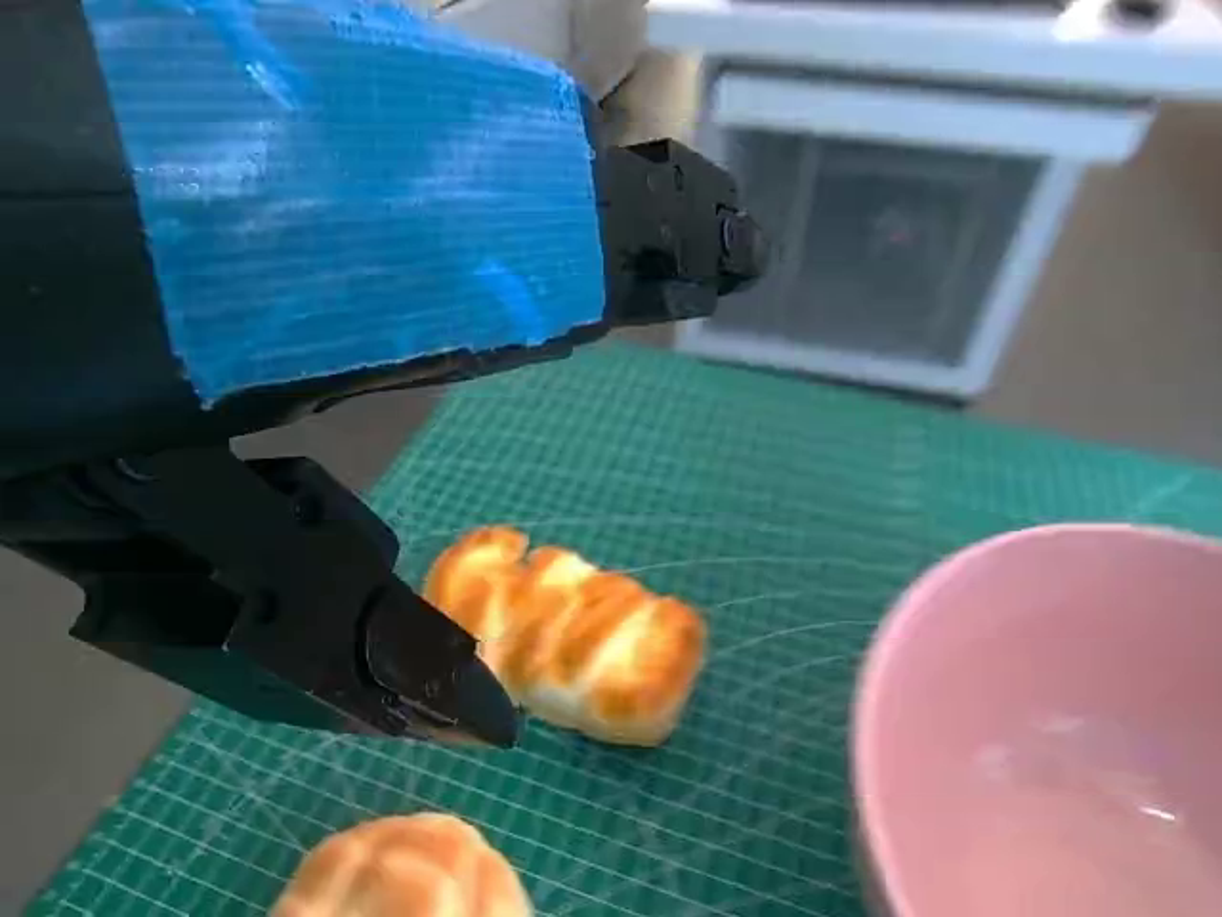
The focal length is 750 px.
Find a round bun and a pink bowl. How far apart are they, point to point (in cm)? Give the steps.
Round bun: pixel (405, 874), depth ~ 20.9 cm
Pink bowl: pixel (1049, 717), depth ~ 27.1 cm
Offset across the image ~ 21.9 cm
Depth offset = 27.1 - 20.9 = 6.2 cm
Straight-line distance = sqrt(offset across the image**2 + depth offset**2) = sqrt(21.9**2 + 6.2**2) = 22.8 cm
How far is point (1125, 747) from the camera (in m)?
0.266
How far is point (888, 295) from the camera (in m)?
1.290
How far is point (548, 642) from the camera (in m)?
0.270
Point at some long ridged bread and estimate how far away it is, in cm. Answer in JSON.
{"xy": [569, 637], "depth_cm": 27.0}
